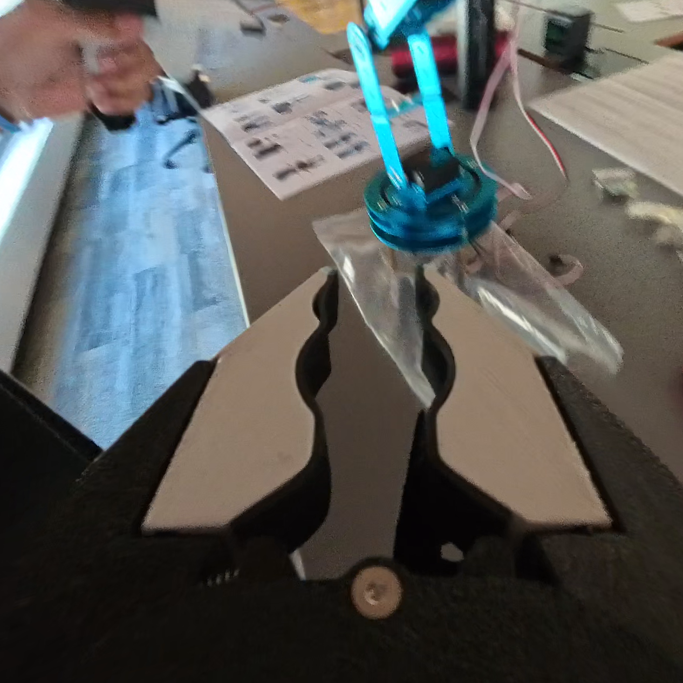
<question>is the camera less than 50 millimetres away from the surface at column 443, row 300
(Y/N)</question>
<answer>N.</answer>
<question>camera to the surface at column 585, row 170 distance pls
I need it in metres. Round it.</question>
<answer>I'd estimate 0.47 metres.</answer>
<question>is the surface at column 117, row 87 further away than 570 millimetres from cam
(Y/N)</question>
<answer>N.</answer>
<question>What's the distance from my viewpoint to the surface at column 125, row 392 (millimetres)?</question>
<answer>Estimated at 1920 millimetres.</answer>
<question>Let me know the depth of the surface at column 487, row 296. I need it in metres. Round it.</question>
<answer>Close to 0.38 metres.</answer>
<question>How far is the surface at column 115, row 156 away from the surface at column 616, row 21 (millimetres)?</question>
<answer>Best guess: 3604 millimetres.</answer>
